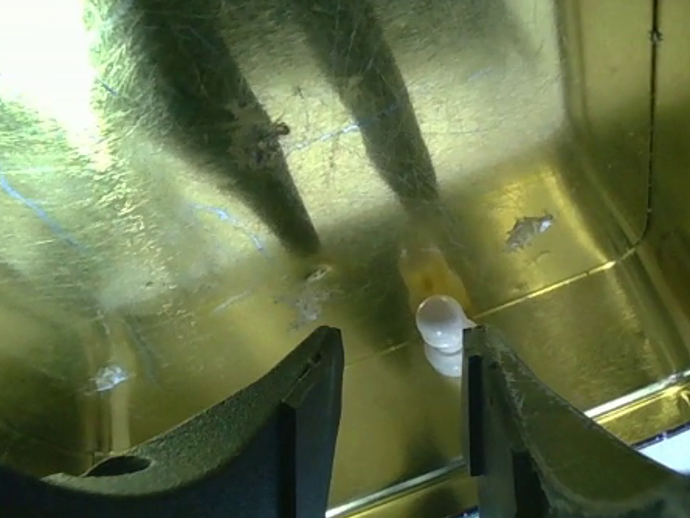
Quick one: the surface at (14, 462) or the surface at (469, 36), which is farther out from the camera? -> the surface at (14, 462)
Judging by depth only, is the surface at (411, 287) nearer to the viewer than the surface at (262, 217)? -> no
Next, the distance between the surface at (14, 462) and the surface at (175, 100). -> 0.107 metres
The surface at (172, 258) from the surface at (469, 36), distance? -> 0.071 metres
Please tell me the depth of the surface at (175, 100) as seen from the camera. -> 0.106 metres
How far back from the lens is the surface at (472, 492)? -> 0.156 metres
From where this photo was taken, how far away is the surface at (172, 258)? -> 0.136 metres
